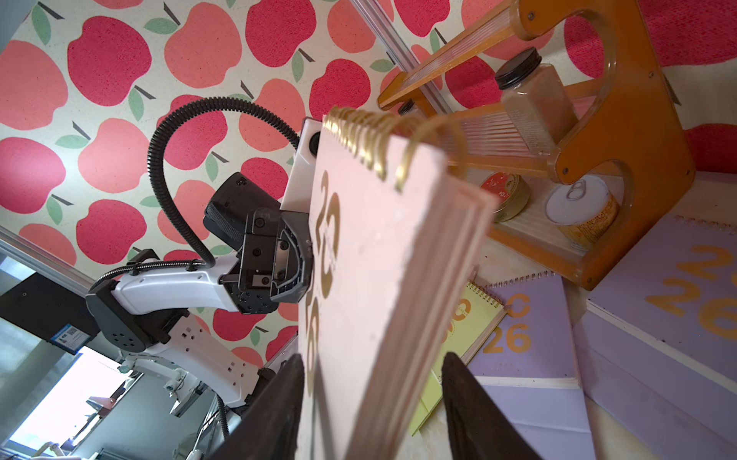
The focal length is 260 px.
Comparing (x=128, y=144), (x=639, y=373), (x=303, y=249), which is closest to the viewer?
(x=303, y=249)

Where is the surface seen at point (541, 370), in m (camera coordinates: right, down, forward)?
(0.197, 0.159, 0.297)

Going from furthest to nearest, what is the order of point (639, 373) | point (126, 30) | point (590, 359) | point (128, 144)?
point (128, 144)
point (126, 30)
point (590, 359)
point (639, 373)

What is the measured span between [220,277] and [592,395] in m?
0.417

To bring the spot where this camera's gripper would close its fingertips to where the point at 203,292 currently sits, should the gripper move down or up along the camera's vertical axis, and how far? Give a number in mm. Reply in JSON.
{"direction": "down", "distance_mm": 31}

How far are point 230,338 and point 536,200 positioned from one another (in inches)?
37.66

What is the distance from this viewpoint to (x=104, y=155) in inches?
25.31

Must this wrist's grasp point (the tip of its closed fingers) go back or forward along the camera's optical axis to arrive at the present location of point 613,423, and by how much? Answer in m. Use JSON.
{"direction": "forward", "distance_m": 0.145}

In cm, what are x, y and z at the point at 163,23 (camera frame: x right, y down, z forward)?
(-47.4, -42.4, 58.9)

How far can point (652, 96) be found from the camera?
0.271 meters

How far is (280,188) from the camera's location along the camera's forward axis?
2.475 feet

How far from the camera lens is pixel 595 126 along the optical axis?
10.50 inches

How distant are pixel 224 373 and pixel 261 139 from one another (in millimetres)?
526

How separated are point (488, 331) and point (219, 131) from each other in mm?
740

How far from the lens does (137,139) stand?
646 millimetres

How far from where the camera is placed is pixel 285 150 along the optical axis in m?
0.726

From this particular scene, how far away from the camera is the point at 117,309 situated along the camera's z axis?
35.0cm

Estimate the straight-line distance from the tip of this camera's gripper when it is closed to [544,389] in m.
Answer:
0.297

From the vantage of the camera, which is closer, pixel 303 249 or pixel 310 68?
pixel 303 249

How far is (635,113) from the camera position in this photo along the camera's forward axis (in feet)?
0.894

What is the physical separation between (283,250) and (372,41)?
2.341ft

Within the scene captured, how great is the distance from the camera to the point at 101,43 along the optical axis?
1.889 ft

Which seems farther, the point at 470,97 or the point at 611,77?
the point at 470,97

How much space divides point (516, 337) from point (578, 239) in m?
0.147

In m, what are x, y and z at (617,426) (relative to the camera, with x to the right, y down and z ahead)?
(0.228, 0.176, 0.238)

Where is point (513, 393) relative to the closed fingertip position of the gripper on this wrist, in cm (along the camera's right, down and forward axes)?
(17.0, 13.9, 21.2)

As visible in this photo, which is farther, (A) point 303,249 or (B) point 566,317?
(B) point 566,317
